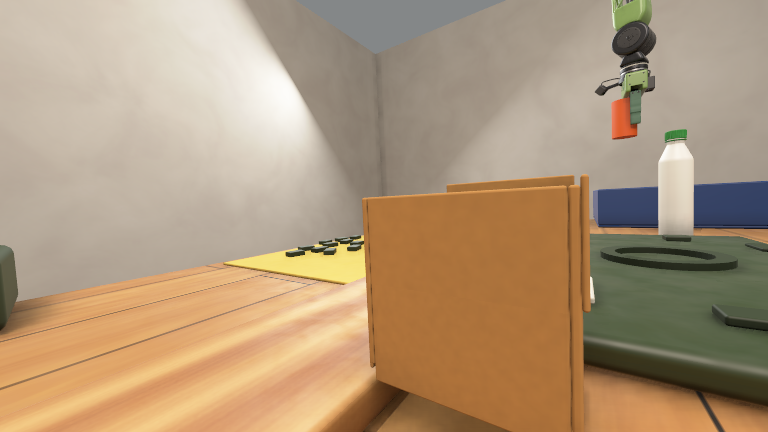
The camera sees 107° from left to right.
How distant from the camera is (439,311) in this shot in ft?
0.357

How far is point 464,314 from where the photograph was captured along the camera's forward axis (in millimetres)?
103

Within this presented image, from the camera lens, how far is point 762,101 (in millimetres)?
1683

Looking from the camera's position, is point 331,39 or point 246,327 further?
point 331,39

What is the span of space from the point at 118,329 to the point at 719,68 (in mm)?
2942

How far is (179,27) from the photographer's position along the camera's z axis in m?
1.631

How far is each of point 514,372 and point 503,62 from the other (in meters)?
2.900

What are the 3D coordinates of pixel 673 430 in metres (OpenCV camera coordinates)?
(0.130, 0.097, 0.129)

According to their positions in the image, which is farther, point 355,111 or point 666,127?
point 355,111

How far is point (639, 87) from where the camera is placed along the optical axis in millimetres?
831

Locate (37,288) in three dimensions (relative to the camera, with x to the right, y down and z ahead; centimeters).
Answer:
(-144.3, 30.2, 119.6)

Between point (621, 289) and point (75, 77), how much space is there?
2.028 m

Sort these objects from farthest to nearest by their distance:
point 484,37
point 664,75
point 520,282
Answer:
point 484,37
point 664,75
point 520,282

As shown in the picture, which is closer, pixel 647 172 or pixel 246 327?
pixel 246 327

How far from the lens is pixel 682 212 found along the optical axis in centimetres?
53.9

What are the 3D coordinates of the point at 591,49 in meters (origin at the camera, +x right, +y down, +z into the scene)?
(1.529, -1.227, 2.116)

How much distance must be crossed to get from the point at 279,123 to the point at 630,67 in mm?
2025

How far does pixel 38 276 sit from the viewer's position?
3.931 feet

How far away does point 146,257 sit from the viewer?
1.495 metres

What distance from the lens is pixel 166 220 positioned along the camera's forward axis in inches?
61.78

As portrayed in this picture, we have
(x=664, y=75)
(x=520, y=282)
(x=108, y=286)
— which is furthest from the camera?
(x=664, y=75)

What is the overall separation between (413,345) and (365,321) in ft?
0.331

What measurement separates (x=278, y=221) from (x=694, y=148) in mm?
2847
